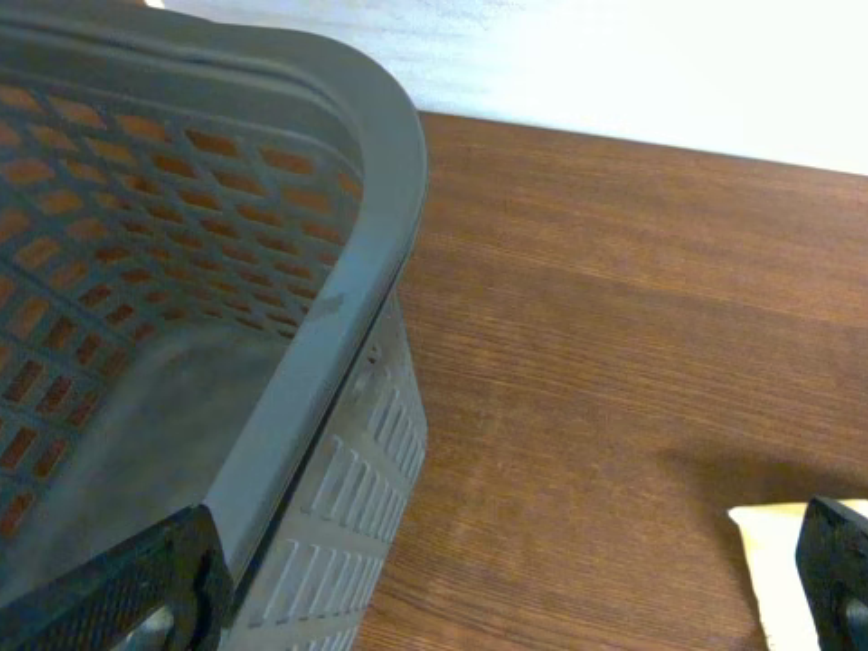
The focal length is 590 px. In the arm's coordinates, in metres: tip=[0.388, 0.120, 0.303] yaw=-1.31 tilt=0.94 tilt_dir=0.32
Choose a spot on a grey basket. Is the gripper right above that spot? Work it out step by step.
Grey basket: pixel (179, 156)
Spot straight below the gripper: (546, 606)
Offset right in the picture: about -0.159 m
Offset up in the picture: about 0.176 m
Picture right, in the arm's axes = (cos(yaw), sin(yaw)) = (cos(-1.31), sin(-1.31)) = (0.258, -0.966)
Picture up, in the arm's axes = (-sin(yaw), cos(yaw)) = (0.966, 0.258)
Move = offset right * picture right + offset up * picture up = -0.159 * (0.258, -0.966) + 0.176 * (0.966, 0.258) = (0.129, 0.199) m
Goal = tip + move = (0.388, 0.120) + (0.129, 0.199) = (0.517, 0.319) m
Length of the move = sqrt(0.129^2 + 0.199^2) = 0.237 m
Lined up (within 0.02 m)? 0.237 >= 0.02, so no
